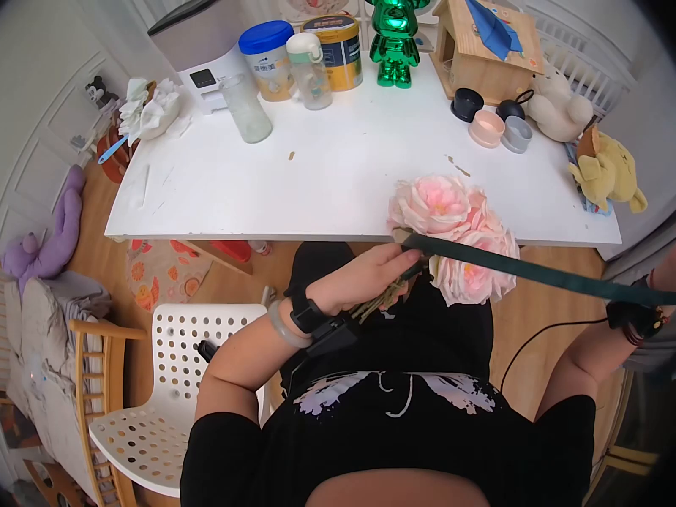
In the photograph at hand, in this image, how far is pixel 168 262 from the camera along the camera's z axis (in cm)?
129.3

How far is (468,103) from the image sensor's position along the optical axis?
1.558 ft

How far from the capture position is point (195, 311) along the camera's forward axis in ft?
2.438

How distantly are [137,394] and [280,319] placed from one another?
1.588m

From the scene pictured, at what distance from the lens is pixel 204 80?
1.495 ft

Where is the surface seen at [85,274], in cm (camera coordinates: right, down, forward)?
(-202.8, 18.7, 133.4)

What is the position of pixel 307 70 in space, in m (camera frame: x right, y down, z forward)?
(-0.059, -0.396, 0.457)

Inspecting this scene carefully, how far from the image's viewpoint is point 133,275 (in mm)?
1288

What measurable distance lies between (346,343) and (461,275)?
6.49 inches

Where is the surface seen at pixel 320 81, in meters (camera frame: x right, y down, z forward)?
(-0.032, -0.372, 0.473)

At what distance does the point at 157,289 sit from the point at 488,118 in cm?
168.5

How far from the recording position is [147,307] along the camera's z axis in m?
1.187

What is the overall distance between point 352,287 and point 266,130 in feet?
1.324

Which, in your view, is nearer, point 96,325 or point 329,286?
point 329,286

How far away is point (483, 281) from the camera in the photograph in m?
0.248

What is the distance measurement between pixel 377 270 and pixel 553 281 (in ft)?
0.631

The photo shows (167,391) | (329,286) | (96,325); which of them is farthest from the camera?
(96,325)

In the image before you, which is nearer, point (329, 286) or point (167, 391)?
point (329, 286)

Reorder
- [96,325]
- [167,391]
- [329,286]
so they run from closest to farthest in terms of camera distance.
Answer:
[329,286] < [167,391] < [96,325]

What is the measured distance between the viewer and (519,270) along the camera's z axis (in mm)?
177

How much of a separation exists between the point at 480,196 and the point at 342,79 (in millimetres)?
457

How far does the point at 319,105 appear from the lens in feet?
1.696
